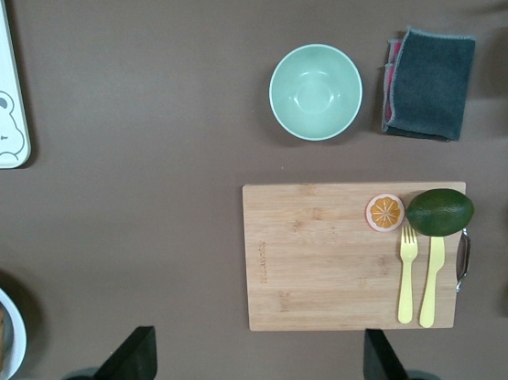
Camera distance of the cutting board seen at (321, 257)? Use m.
0.545
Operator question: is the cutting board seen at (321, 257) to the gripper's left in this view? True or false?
False.
